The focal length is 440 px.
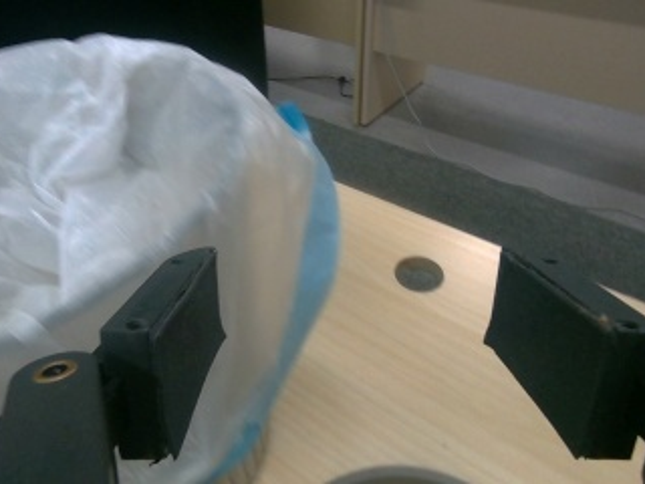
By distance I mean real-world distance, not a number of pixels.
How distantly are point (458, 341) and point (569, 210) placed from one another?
133.8 cm

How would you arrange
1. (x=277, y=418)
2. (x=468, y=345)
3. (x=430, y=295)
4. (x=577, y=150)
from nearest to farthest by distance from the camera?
(x=277, y=418) < (x=468, y=345) < (x=430, y=295) < (x=577, y=150)

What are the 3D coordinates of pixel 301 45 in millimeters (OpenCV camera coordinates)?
(-124, -1149, 2553)

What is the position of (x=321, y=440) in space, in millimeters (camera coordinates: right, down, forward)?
(-1, 150, 330)

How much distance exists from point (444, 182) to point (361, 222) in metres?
1.198

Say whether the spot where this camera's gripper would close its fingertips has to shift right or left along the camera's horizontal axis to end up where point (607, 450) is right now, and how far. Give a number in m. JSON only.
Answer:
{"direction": "right", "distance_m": 0.039}

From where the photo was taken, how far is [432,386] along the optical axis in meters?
0.360

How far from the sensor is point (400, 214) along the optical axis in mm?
516

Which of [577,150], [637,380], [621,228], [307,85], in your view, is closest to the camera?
[637,380]

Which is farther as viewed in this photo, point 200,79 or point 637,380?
point 200,79

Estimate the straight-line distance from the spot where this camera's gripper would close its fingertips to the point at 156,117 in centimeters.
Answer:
15.7

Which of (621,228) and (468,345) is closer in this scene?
(468,345)

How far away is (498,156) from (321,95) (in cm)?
88.6

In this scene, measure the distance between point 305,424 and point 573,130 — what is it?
198.8 centimetres

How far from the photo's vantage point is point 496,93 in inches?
83.98

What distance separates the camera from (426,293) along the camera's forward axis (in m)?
0.431

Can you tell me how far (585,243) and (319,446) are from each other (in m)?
1.356

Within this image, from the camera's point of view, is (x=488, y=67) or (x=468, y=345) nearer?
(x=468, y=345)

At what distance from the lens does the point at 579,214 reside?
148.3 centimetres

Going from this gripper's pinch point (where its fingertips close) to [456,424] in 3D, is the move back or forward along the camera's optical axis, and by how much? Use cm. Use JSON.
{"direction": "forward", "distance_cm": 22.5}

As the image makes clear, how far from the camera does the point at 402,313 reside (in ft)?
1.358

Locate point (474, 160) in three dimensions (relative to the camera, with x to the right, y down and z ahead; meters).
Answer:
(0.596, -0.320, 1.726)

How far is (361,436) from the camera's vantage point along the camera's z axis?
1.088 feet

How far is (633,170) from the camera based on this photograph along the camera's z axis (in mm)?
1667

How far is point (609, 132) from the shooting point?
6.128 ft

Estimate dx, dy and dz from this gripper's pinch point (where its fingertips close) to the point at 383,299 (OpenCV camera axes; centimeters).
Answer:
(5.2, 4.9, 31.4)

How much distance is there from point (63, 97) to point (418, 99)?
2044mm
